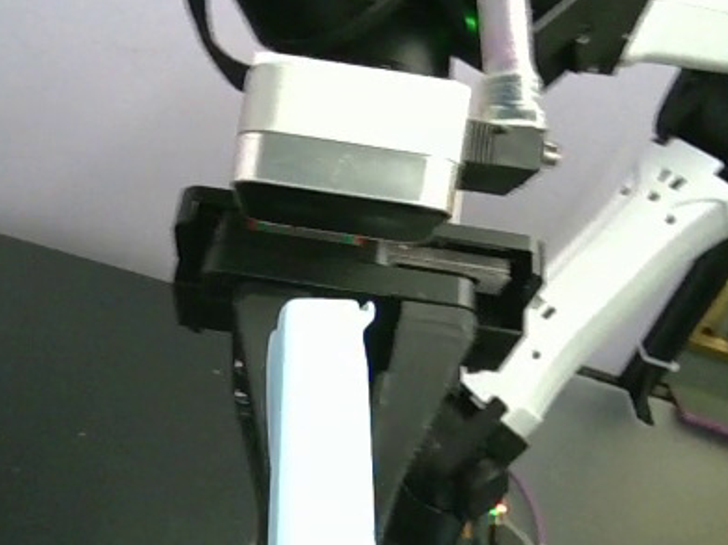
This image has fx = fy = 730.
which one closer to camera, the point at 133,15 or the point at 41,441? point at 41,441
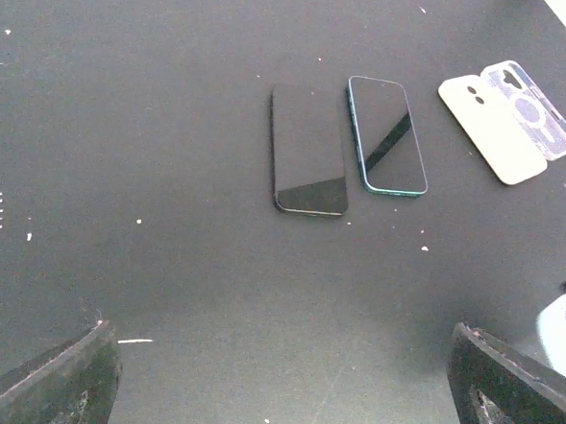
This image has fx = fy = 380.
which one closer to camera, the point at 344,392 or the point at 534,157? point at 344,392
